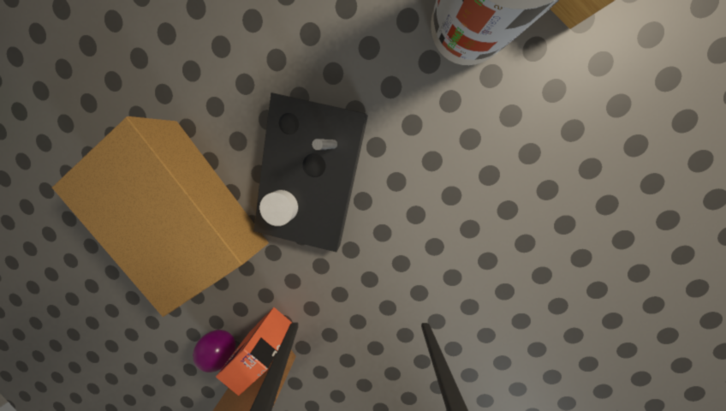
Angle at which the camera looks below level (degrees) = 75
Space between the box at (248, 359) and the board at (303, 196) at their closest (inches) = 3.4
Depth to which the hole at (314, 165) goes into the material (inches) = 0.3
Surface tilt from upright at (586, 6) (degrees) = 0
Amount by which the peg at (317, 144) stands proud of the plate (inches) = 1.9
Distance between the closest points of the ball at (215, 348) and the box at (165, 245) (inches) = 1.7
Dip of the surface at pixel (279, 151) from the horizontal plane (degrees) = 0
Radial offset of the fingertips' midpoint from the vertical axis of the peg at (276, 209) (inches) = 3.9
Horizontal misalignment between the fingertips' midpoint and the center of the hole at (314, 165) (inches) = 4.2
